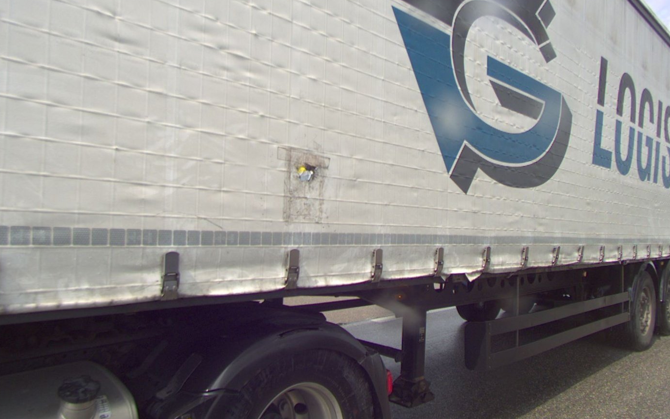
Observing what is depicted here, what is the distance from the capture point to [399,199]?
256cm

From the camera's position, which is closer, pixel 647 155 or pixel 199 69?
pixel 199 69

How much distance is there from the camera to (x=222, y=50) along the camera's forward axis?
5.50ft

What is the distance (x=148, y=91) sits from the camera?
58.7 inches

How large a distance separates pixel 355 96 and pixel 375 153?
0.28 meters

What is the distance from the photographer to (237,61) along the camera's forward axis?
5.62 feet

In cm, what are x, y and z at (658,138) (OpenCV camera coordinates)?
(377, -79, 589)

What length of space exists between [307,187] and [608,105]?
13.3 ft

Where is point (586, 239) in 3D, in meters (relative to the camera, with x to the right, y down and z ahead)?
(2.20, 0.26, 4.38)

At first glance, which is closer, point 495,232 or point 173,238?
point 173,238

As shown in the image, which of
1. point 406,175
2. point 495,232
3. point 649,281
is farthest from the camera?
point 649,281

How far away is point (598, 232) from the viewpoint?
174 inches

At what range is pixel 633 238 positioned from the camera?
219 inches

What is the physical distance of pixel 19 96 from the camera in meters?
1.26

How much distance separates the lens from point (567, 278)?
5944 millimetres

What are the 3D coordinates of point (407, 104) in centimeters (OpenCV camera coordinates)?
(38, -53, 257)

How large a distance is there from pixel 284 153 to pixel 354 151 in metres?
0.54

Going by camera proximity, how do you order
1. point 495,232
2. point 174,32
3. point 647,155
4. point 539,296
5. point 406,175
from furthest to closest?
point 539,296, point 647,155, point 495,232, point 406,175, point 174,32

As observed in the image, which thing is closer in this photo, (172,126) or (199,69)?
(172,126)

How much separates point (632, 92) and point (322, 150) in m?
4.58

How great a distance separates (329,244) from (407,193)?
60 centimetres

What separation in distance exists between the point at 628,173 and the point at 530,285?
1.63 metres

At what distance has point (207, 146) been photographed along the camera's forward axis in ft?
5.06
